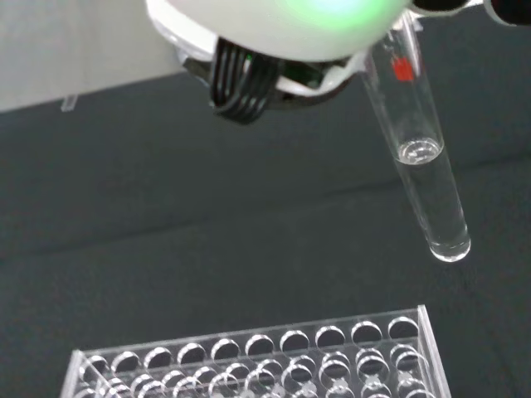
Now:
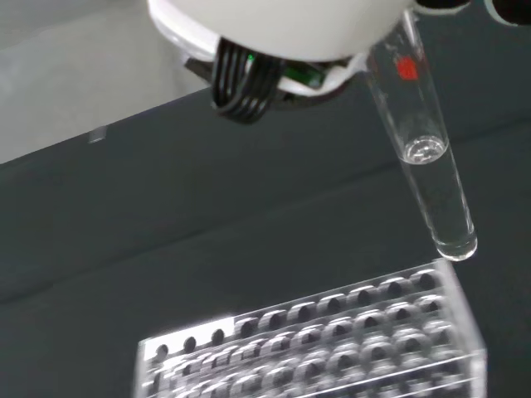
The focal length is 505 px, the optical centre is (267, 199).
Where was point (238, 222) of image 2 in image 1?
[207, 224]
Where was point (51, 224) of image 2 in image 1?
[3, 195]
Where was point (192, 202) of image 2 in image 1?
[161, 194]
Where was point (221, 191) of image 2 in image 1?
[194, 186]
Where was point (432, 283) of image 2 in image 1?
[409, 333]
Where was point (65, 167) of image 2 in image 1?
[30, 133]
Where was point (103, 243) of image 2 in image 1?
[56, 225]
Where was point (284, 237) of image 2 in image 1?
[254, 248]
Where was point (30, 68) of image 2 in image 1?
[7, 20]
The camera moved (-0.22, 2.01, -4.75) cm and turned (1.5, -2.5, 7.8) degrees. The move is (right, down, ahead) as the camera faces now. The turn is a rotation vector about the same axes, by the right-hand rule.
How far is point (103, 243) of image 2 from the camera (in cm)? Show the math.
Match in image 1: (56, 225)
Lens distortion: small
With the camera's turn undone = (56, 225) rotated by (-1.5, 2.5, -7.8) degrees = (87, 264)
Parallax in y = 264 − 243 = 21 px
Pixels from centre = 264 − 199 = 65 px
Depth = (focal length × move down − pixels from centre × move ahead) ÷ parallax = (505 × 2.01 − 65 × (-4.75)) ÷ 21 = (1015.05 − (-308.75)) ÷ 21 = 1323.8 ÷ 21 = 63.0 cm
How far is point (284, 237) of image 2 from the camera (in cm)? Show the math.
Match in image 1: (254, 248)
Lens distortion: small
With the camera's turn undone = (254, 248) rotated by (-1.5, 2.5, -7.8) degrees = (284, 261)
Parallax in y = 261 − 237 = 24 px
Pixels from centre = 261 − 199 = 62 px
Depth = (focal length × move down − pixels from centre × move ahead) ÷ parallax = (505 × 2.01 − 62 × (-4.75)) ÷ 24 = (1015.05 − (-294.5)) ÷ 24 = 1309.55 ÷ 24 = 54.6 cm
